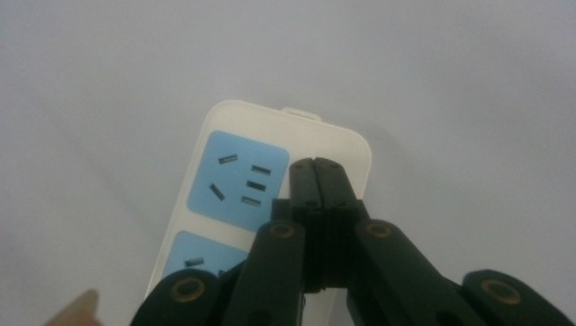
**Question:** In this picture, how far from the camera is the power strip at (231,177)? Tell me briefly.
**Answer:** Depth: 11.8 centimetres.

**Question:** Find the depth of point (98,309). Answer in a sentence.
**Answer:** I'd say 14.4 centimetres.

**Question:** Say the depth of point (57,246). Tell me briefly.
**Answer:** Approximately 15.0 centimetres.

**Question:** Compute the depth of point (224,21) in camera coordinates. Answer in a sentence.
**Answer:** Point (224,21) sits about 15.6 centimetres away.

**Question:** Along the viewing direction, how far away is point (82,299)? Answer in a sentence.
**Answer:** The camera is 14.6 centimetres from point (82,299).

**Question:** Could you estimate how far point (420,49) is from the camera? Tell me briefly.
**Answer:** About 14.6 centimetres from the camera.

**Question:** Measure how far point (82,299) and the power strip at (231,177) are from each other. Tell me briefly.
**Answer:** About 10.5 centimetres.

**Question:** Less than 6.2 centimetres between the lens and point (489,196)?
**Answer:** no

